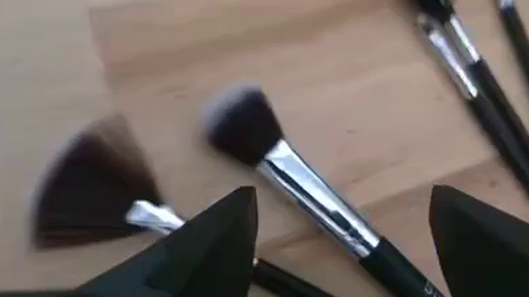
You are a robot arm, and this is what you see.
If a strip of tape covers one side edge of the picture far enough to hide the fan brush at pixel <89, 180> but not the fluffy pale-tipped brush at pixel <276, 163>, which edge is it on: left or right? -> left
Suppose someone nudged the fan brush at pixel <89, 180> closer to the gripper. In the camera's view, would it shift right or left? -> right
